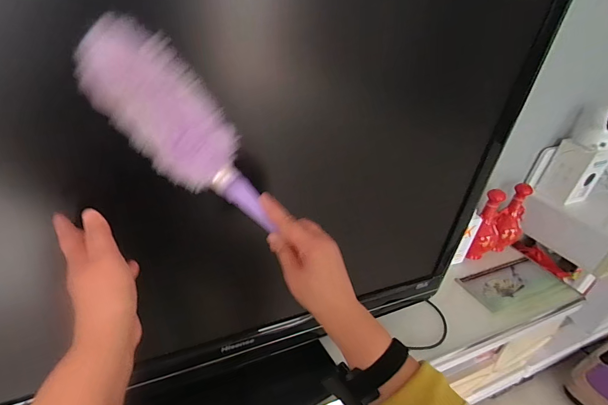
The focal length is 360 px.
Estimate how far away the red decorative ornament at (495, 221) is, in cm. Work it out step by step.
Edge pixels: (530, 186), (465, 258)
True size ≈ 29.4 cm
Size in pixels = √((530 − 465)² + (258 − 186)²) = 97 px
Depth = focal length × true size / size in pixels = 360 × 29.4 / 97 = 109.1 cm
